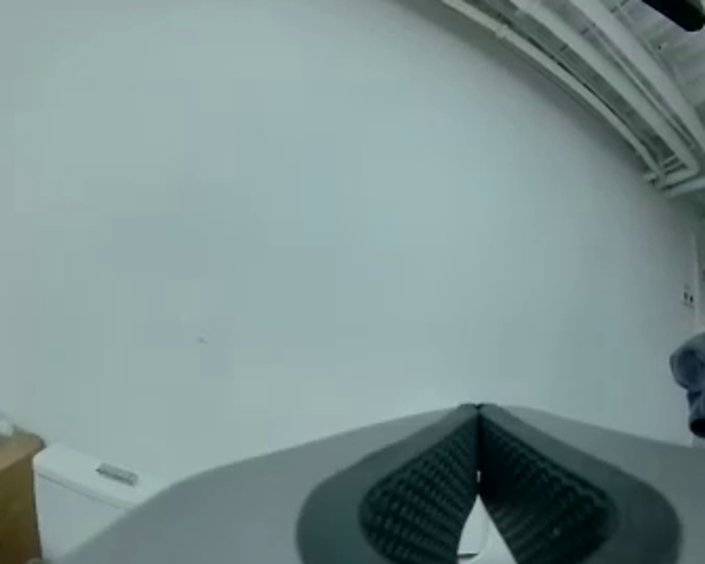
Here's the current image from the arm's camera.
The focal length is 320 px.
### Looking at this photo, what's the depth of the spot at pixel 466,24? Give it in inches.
43.3 in.

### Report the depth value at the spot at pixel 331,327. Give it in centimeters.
88.9 cm.

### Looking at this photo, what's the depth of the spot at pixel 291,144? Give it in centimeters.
91.2 cm.

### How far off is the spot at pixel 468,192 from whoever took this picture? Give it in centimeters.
102.0 cm.

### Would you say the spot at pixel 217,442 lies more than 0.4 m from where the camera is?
Yes.

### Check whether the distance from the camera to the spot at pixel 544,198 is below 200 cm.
Yes.

